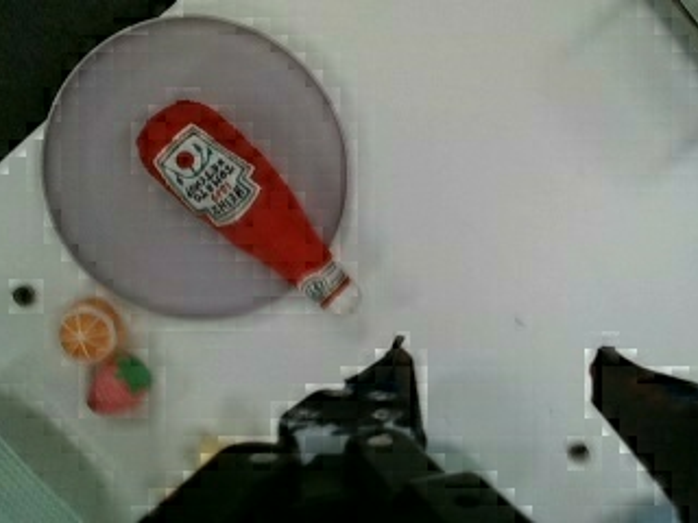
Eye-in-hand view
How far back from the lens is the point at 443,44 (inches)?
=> 20.6 in
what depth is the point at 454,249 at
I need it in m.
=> 0.529 m
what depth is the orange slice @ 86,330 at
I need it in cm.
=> 54.1 cm
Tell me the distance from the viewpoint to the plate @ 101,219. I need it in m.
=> 0.529 m
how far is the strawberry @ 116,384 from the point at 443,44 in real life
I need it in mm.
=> 371 mm
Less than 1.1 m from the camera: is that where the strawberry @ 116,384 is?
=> yes
